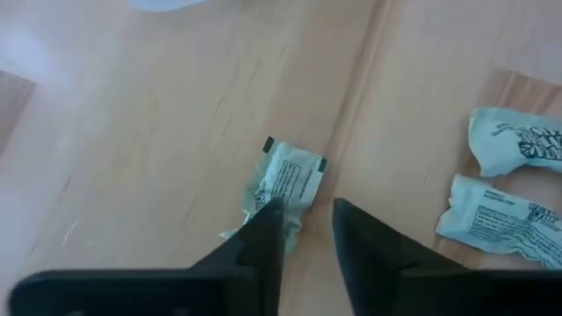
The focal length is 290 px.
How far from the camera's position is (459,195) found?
11.5 cm

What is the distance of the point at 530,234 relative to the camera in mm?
109

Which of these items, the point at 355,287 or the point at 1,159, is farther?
the point at 1,159

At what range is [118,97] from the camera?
0.130 metres

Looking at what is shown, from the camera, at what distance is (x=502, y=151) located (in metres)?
0.111

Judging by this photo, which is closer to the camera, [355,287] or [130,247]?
[355,287]

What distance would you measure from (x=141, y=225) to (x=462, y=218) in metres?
0.135

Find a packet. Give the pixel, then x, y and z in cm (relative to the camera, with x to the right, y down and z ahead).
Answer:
(285, 179), at (0.1, 0.8, 11.7)

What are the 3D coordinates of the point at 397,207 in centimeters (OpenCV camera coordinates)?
(4.9, 2.0, 12.1)

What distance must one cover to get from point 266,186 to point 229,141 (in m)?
0.026

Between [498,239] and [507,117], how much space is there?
0.051 metres

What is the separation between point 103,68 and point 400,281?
14.8 centimetres

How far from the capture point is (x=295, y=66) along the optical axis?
12.9 cm

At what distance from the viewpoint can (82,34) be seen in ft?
0.440

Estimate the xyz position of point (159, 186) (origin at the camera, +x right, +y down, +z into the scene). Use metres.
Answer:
(-0.055, 0.011, 0.125)

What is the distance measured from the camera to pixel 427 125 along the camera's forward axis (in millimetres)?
124

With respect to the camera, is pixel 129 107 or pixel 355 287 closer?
pixel 355 287

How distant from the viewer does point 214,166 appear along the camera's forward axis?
0.126 m
